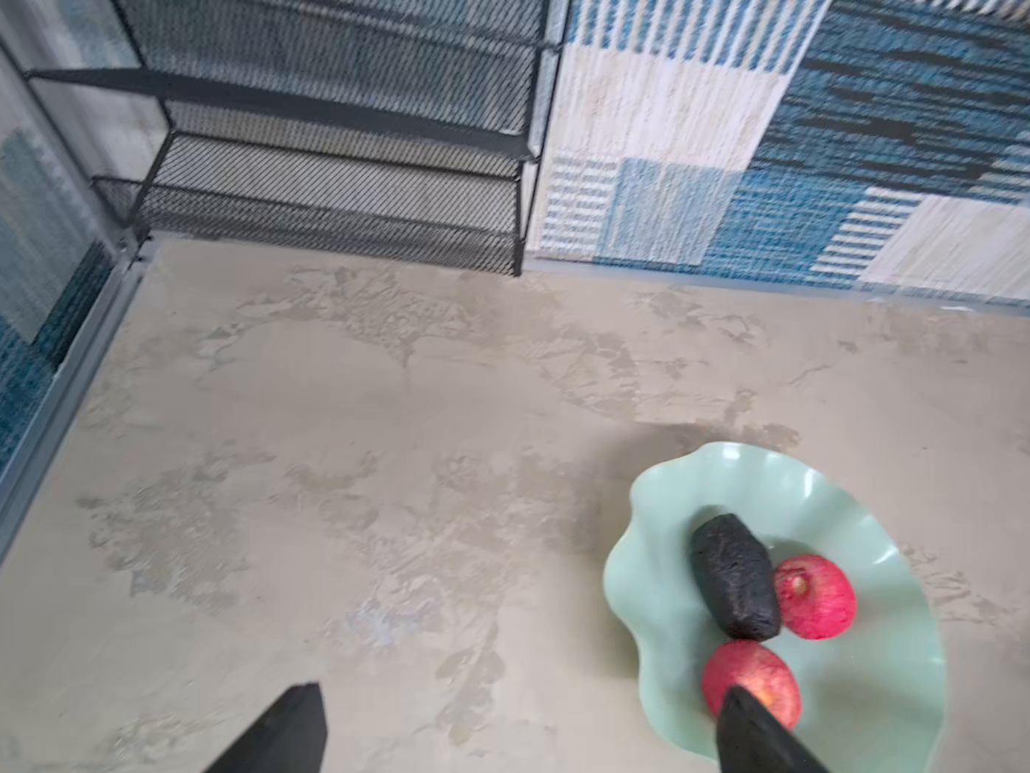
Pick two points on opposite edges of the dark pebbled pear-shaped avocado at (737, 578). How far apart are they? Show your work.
Actual span ≈ 5.2 cm
Edges: (701, 591), (772, 567)
Span in pixels = √((772 − 701)² + (591 − 567)²) = 75 px
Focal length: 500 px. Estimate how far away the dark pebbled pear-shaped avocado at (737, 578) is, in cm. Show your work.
Distance = focal length × actual span / span in pixels = 500 × 5.2 / 75 = 34.7 cm
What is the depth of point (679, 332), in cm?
53.3
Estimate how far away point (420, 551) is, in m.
0.380
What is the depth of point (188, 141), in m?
0.447
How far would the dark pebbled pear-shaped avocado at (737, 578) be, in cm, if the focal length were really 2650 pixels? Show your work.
Distance = focal length × actual span / span in pixels = 2650 × 5.2 / 75 = 183.7 cm
